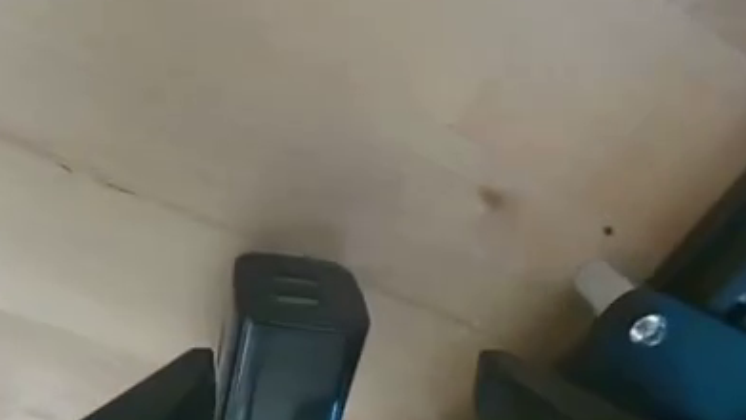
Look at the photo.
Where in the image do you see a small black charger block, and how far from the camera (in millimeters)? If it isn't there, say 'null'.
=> (289, 354), 128 mm
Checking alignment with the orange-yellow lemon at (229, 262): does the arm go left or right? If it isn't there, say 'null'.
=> null
